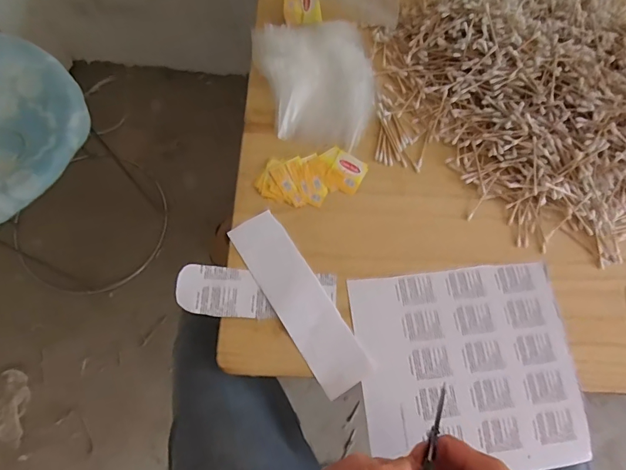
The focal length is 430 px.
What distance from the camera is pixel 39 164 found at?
1.940ft

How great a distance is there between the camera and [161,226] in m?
0.982

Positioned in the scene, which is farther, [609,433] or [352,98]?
[609,433]

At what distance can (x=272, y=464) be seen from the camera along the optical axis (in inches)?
17.57

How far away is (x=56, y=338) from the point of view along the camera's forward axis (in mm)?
894

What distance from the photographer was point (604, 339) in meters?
0.482

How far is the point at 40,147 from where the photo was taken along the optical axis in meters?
0.596

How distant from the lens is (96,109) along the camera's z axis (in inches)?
41.62

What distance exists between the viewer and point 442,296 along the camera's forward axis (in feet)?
1.601

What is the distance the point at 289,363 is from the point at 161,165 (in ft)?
2.493

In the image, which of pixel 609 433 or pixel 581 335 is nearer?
pixel 581 335

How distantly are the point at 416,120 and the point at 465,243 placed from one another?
0.170 meters

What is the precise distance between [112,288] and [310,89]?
0.660 meters

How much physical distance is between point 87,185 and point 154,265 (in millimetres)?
222

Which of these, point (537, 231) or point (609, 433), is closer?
point (537, 231)

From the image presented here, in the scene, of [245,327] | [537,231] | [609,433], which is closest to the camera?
[245,327]

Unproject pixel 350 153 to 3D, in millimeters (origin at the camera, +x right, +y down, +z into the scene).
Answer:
(48, -102, 540)

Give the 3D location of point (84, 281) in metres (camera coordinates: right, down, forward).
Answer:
(-0.493, 0.100, 0.931)

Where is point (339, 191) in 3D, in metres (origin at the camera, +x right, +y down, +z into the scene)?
(0.032, -0.053, 0.521)

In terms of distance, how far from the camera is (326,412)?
0.897m

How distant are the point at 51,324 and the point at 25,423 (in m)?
0.190

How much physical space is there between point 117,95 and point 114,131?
9.2 centimetres

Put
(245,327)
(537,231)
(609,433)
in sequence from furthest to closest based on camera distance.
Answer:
(609,433) → (537,231) → (245,327)
